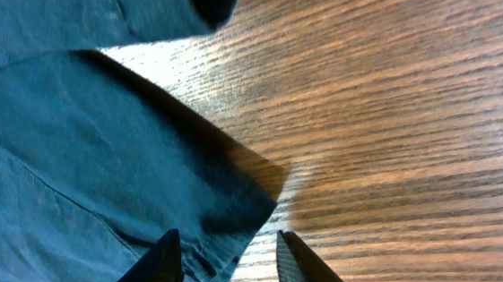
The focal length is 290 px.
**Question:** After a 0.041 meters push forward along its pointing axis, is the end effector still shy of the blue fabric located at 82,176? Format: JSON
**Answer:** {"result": false}

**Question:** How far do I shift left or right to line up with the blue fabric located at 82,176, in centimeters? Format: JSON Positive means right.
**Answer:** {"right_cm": -6.0}

